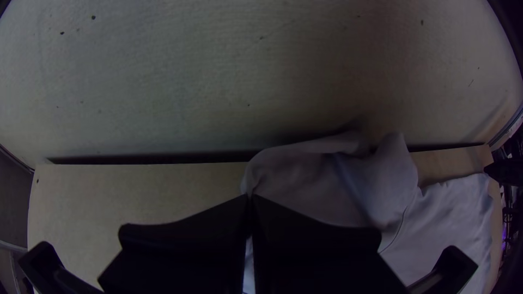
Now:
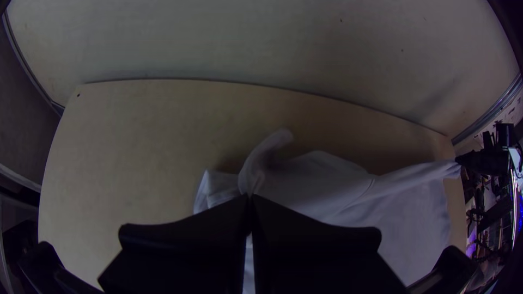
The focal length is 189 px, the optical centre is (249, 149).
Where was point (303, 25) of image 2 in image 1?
[353, 27]
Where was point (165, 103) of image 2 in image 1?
[118, 210]
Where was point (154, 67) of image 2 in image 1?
[99, 142]
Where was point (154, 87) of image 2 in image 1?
[103, 177]
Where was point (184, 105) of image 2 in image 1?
[144, 215]
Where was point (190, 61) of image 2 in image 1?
[140, 131]
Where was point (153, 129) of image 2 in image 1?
[111, 255]
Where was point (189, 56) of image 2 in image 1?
[133, 124]
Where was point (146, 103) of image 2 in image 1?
[96, 207]
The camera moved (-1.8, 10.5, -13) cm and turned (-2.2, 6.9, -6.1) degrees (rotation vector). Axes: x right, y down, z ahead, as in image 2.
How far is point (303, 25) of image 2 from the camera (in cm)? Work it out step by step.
Same point in image 1: (353, 27)
Lens distortion: too large to triangulate
Depth ≈ 21.0 cm
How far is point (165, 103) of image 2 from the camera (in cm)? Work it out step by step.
Same point in image 1: (118, 210)
Lens distortion: too large to triangulate
Depth ≈ 25.2 cm
